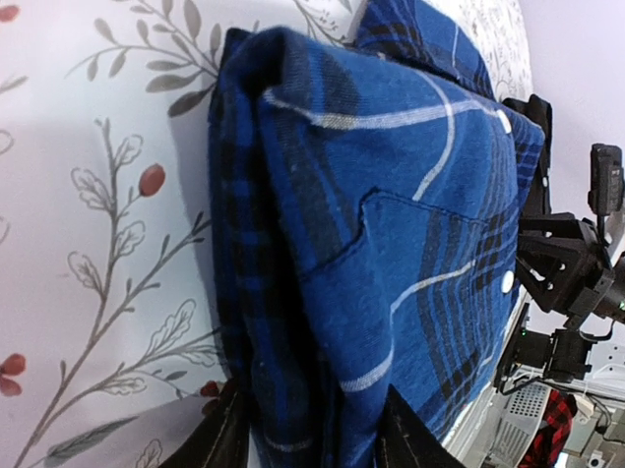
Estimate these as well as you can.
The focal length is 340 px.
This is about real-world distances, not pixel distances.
* **straight-line distance point (560, 179) to point (24, 159):** 73.5cm
* **farther object (point (588, 339) | point (82, 216)):** point (588, 339)
* **point (560, 179) compared to point (249, 234), nearer:** point (249, 234)
* **depth reading for point (24, 159):** 4.9cm
* **point (467, 192) → point (210, 338) length:** 9.8cm
* **measured depth of point (210, 338):** 8.6cm
* **measured depth of point (467, 192):** 11.2cm
